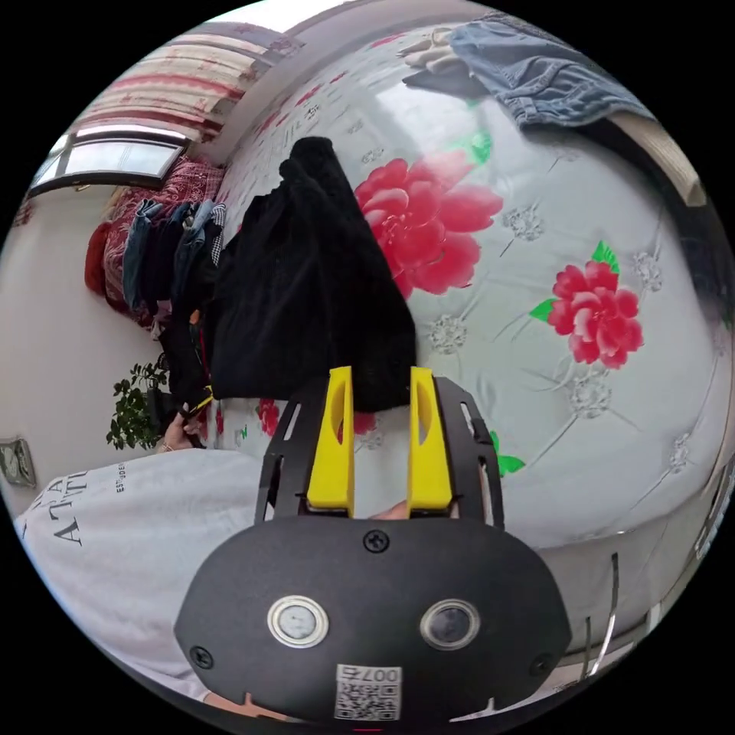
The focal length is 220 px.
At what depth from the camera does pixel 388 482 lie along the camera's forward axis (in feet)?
0.78

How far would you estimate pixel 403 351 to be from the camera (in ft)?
0.73

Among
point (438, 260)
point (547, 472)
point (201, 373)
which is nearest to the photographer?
point (547, 472)

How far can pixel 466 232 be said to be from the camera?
0.586 feet

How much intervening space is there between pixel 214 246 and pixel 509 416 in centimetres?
107.0

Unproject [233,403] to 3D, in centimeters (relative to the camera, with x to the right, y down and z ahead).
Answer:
(-37.6, 8.3, 54.6)

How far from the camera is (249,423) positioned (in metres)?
0.47

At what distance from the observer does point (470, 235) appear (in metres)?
0.18

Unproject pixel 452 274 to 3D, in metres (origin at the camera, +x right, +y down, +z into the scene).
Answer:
(0.087, -0.099, 0.193)

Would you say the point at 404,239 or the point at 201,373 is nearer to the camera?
the point at 404,239

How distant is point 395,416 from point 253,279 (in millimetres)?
424

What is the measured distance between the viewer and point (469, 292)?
18.3 cm

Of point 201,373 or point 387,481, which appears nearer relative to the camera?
point 387,481

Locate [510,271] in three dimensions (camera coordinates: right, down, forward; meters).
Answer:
(0.132, -0.093, 0.158)

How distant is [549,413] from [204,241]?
42.54 inches

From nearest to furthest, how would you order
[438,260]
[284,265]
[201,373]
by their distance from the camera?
[438,260] → [284,265] → [201,373]

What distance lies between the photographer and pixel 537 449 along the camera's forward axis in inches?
5.70

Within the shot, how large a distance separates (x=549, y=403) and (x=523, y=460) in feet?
0.18

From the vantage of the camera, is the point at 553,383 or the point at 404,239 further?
the point at 404,239

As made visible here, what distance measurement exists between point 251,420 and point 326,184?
0.51m

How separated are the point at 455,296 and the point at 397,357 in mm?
86

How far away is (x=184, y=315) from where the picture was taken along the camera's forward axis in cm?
72.1

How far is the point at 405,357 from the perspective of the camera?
0.725 feet
